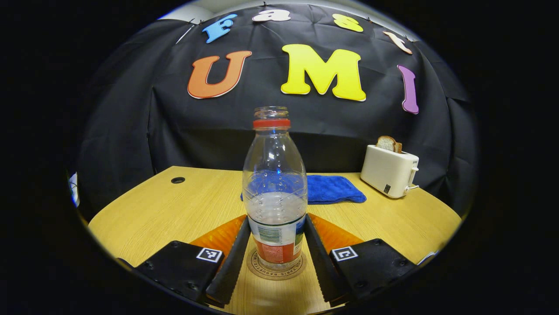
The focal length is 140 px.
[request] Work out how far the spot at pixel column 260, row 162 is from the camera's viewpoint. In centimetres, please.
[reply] 10cm or so.
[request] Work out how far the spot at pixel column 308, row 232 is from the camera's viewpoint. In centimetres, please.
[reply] 11cm or so.
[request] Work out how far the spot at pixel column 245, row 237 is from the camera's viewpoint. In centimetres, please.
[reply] 11cm or so.
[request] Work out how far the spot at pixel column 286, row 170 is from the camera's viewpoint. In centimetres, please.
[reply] 10cm or so.
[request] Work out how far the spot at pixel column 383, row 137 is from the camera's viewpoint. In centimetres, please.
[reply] 40cm or so.
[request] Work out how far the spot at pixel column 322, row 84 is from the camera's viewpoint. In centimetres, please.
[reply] 43cm or so.
